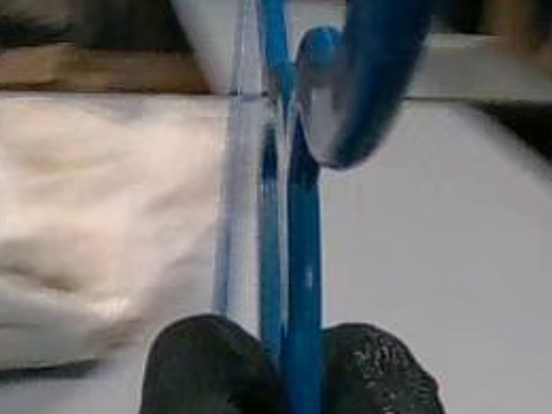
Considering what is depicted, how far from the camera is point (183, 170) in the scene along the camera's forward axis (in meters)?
0.514

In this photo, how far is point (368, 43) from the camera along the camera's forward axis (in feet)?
0.189

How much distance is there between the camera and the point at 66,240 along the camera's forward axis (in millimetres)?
360

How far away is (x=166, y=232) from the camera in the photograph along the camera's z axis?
1.502 feet

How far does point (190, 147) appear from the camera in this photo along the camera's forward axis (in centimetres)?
53.7

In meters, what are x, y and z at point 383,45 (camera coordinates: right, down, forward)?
(0.007, -0.010, 0.057)

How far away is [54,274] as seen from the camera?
1.106ft

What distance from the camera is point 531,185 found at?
64.8 cm

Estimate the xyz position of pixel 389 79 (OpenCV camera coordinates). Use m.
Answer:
(0.007, -0.008, 0.059)

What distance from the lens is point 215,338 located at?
0.271 ft

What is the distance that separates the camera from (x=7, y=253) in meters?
0.315
